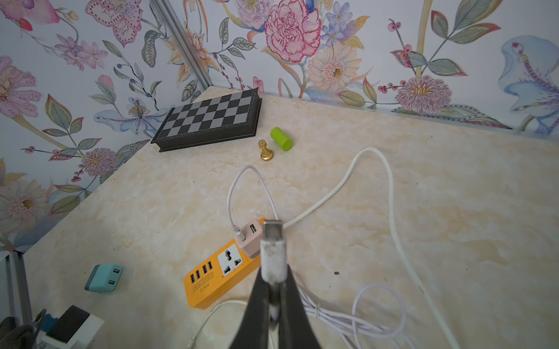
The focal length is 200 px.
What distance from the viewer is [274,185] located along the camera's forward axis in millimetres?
405

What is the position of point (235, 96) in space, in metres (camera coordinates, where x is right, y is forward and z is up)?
(-0.114, 0.594, 0.203)

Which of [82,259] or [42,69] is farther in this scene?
[42,69]

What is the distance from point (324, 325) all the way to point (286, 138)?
0.312 m

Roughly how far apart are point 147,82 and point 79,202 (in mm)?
415

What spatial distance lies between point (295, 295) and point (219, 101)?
600mm

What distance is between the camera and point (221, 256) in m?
0.312

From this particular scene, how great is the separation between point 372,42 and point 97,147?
0.791 meters

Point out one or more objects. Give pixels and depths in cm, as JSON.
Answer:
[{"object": "marbled beige bench", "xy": [454, 226], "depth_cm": 27.5}, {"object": "pale pink adapter", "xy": [252, 238], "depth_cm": 26.7}, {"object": "flat orange power strip", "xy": [218, 274], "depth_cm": 29.7}]

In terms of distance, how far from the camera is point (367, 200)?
0.332 m

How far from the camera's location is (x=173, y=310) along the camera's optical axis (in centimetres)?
31.4

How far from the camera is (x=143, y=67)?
25.16 inches

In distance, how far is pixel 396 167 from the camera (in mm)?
352

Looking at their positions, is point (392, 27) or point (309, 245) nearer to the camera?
point (309, 245)

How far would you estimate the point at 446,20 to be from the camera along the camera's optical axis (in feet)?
1.005

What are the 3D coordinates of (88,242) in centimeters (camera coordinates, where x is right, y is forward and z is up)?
(-43.6, 46.1, -16.5)

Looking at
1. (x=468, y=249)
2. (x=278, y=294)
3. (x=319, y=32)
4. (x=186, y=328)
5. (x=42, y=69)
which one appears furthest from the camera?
(x=42, y=69)

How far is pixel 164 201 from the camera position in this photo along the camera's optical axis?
46.8 centimetres
